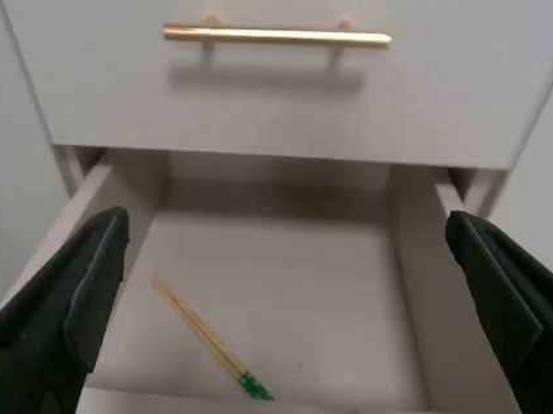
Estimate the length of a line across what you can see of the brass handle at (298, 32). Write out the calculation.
Actual size ≈ 14.0 cm
Edges: (163, 30), (385, 34)
Size in the image = √((385 − 163)² + (34 − 30)²) = 222 px
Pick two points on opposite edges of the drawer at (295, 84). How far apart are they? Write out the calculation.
Actual size ≈ 38.1 cm
Edges: (33, 84), (548, 84)
Size in the image = 548 − 33 = 515 px
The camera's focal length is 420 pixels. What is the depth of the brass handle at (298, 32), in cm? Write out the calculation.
Distance = focal length × actual size / size in the image = 420 × 14.0 / 222 = 26.5 cm
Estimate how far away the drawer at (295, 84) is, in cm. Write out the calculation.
Distance = focal length × actual size / size in the image = 420 × 38.1 / 515 = 31.1 cm
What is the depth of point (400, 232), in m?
0.47
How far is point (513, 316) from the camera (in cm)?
8.9
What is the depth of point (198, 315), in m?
0.42
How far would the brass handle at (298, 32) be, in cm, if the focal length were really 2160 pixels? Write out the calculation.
Distance = focal length × actual size / size in the image = 2160 × 14.0 / 222 = 136.2 cm
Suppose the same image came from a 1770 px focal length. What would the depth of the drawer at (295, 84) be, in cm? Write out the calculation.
Distance = focal length × actual size / size in the image = 1770 × 38.1 / 515 = 130.9 cm
